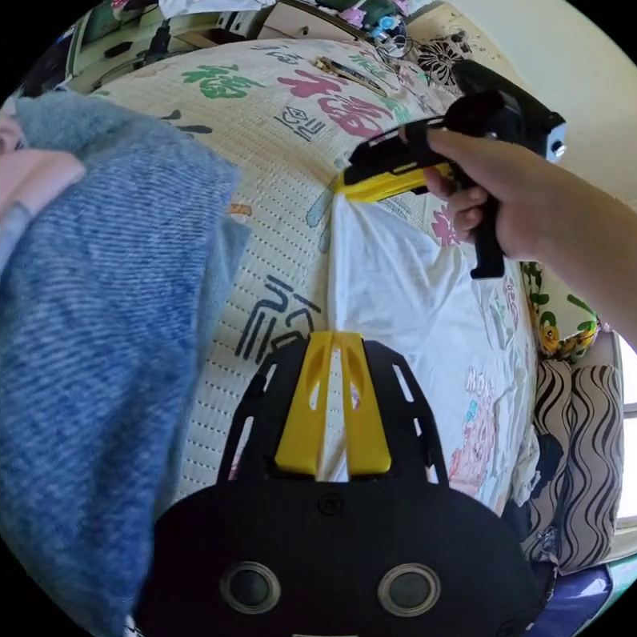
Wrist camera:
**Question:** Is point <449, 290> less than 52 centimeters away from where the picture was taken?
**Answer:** Yep.

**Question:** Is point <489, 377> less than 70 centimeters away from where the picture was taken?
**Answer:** Yep.

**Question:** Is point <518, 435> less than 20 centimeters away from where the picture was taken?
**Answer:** Nope.

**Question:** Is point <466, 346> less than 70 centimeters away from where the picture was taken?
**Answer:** Yep.

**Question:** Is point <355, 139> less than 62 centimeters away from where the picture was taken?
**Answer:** Yep.

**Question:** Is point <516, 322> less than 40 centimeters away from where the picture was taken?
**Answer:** Nope.

